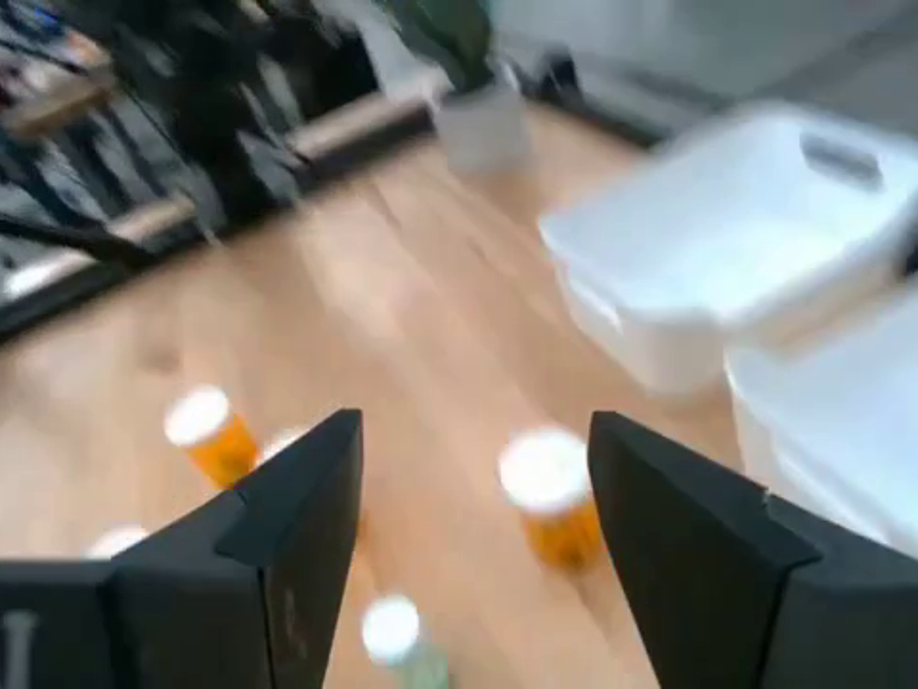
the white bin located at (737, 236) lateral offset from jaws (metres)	0.230 right
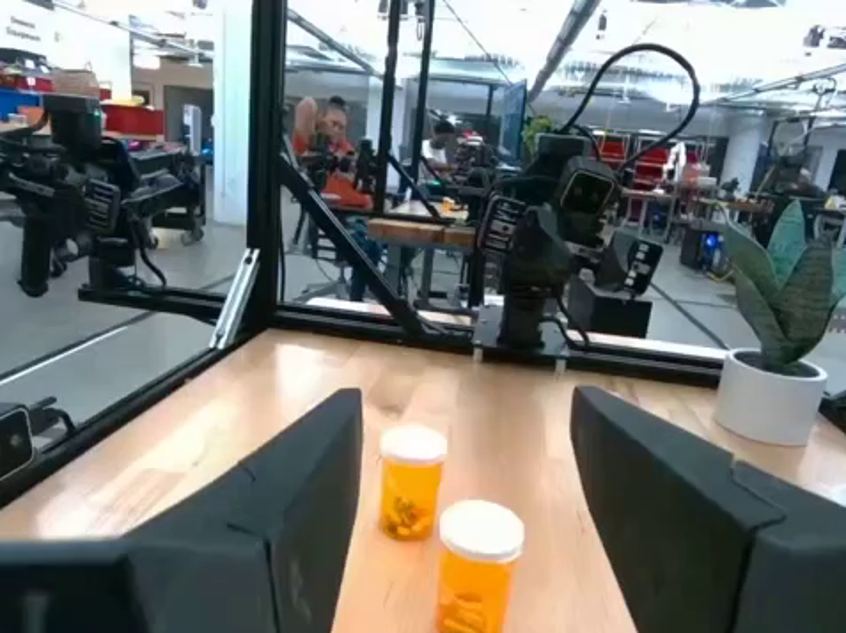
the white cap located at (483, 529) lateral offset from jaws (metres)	0.021 right
